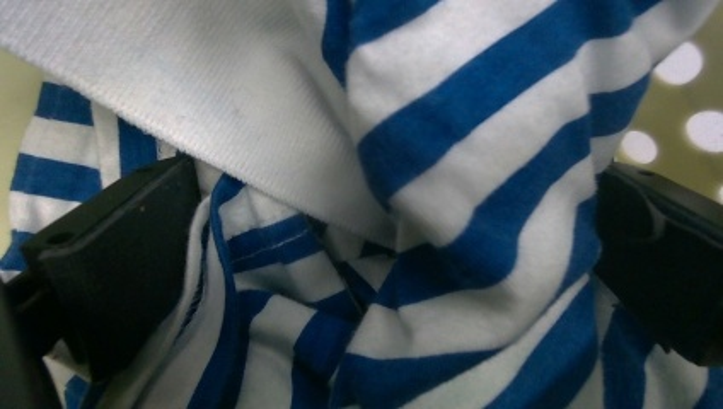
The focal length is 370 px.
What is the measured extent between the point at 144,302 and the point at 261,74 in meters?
0.049

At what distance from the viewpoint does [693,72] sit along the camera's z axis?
0.118 m

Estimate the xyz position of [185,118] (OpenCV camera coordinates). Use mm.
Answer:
(-32, -15, 66)

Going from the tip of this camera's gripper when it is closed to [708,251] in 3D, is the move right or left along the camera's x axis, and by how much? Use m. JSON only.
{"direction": "right", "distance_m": 0.053}

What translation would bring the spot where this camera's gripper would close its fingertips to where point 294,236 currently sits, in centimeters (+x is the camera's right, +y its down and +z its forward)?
(-1.7, 1.0, -3.9)

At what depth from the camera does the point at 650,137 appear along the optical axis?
118 millimetres

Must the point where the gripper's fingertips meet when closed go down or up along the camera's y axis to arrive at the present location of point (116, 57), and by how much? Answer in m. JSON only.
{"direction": "up", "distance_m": 0.023}

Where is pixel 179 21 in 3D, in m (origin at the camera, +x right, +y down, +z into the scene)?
(-0.034, -0.035, 0.069)

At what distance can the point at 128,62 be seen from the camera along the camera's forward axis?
70 millimetres

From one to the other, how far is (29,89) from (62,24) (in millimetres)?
35

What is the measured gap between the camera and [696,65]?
0.386ft

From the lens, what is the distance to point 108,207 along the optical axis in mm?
65

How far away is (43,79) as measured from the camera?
83mm

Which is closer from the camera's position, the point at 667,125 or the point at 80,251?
the point at 80,251

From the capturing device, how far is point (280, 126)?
0.075 m

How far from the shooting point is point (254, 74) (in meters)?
0.074

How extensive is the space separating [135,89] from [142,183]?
0.018 metres

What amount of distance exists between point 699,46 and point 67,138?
0.597 feet

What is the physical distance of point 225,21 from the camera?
7.1cm

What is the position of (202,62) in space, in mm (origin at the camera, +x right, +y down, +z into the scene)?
(-31, -28, 72)

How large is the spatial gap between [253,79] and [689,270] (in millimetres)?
88

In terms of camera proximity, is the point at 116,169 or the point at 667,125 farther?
the point at 667,125

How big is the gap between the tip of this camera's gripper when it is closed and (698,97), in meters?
0.108
